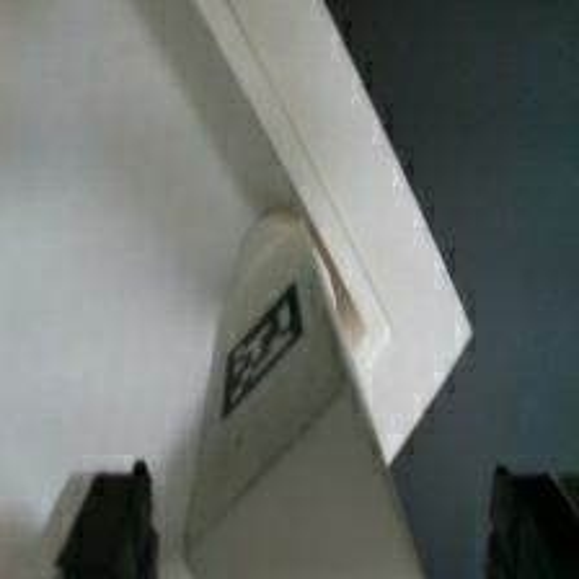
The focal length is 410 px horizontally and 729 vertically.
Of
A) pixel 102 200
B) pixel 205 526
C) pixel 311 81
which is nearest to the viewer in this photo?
pixel 205 526

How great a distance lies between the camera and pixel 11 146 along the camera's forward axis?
13.6 cm

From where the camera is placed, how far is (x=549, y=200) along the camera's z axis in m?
0.167

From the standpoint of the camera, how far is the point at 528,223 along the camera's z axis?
0.167 metres

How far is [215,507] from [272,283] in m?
0.051

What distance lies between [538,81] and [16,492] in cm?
21.8

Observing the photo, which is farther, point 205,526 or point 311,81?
point 311,81

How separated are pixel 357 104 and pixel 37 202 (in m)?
0.109

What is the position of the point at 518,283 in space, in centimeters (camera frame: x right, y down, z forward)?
(9.3, 0.0, 17.0)

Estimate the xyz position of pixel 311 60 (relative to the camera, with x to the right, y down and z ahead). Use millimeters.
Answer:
(5, -37, 119)

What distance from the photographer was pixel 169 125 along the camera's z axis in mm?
141

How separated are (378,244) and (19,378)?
130mm

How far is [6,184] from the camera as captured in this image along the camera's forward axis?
0.137 metres

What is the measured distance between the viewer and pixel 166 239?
14.6 cm

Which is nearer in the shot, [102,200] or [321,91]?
[321,91]

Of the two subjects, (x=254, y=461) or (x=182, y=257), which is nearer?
(x=254, y=461)

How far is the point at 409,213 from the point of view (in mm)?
130

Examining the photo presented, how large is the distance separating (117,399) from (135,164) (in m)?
0.050

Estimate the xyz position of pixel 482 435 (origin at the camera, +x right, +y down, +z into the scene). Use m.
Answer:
(0.082, 0.037, 0.179)

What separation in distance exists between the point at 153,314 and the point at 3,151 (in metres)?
0.056

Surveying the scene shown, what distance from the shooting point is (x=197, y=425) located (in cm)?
15.8

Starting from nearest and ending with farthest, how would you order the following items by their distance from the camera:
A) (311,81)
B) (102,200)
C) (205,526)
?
(205,526)
(311,81)
(102,200)

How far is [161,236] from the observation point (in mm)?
146
